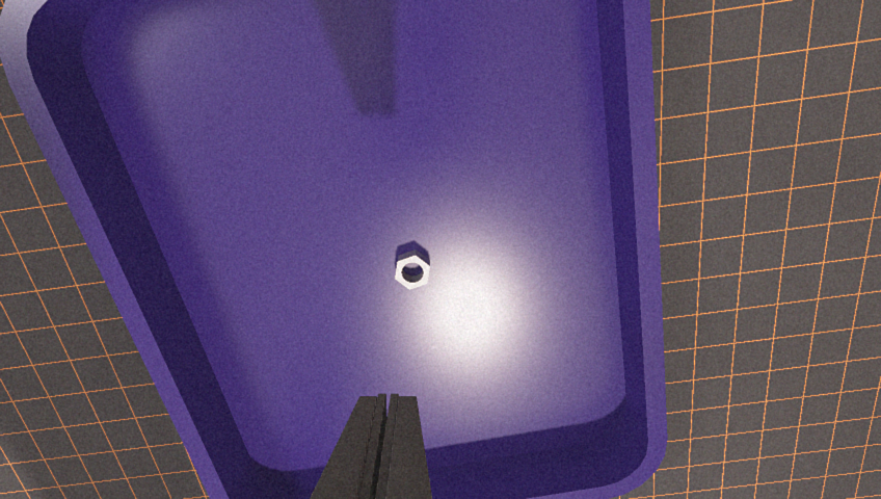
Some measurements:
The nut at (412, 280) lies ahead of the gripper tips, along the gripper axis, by 9 cm.
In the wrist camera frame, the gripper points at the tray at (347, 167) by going up.
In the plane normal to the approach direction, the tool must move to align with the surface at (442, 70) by 1 cm to the right and 8 cm up.
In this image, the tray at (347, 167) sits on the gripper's left.
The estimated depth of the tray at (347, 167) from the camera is 19 cm.
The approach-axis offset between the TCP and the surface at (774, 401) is 11 cm.
